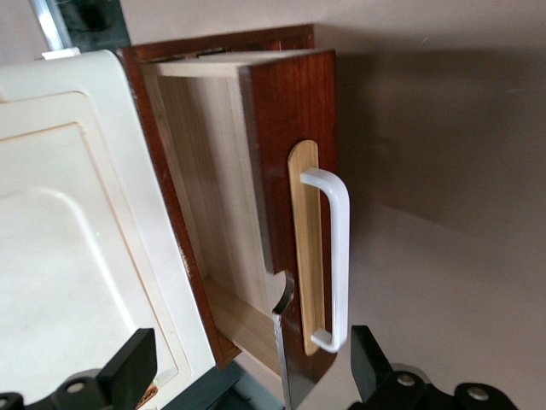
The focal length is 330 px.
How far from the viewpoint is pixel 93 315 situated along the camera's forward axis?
27.3 centimetres

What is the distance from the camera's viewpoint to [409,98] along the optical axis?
30.1 centimetres

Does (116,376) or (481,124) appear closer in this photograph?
(116,376)

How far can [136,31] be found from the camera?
0.628 metres

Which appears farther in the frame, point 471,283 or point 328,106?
point 471,283

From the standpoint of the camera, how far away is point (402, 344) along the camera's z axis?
0.452m

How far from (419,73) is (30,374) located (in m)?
0.396

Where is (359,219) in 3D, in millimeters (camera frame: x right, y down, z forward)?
(105, 11, 413)

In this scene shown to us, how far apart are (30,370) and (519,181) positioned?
0.408m

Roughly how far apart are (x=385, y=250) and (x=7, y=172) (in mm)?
368

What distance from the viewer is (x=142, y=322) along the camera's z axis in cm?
30.6

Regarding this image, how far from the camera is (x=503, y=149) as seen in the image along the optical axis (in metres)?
0.262

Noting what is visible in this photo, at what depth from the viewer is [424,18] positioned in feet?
0.860

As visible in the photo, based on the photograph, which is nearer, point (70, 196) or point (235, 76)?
point (235, 76)

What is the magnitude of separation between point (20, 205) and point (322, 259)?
220 mm

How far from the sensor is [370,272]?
43.8 centimetres

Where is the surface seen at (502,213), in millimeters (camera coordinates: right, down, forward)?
(196, 3, 283)
